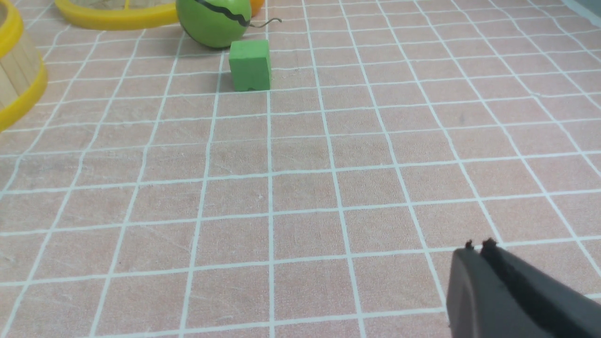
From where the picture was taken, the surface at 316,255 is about 0.263 metres away.
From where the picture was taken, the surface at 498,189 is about 0.299 metres away.
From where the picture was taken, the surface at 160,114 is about 0.374 metres away.
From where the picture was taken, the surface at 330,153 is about 0.330 metres away.
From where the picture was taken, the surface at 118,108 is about 0.381 metres away.
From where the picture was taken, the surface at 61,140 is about 0.352 metres away.
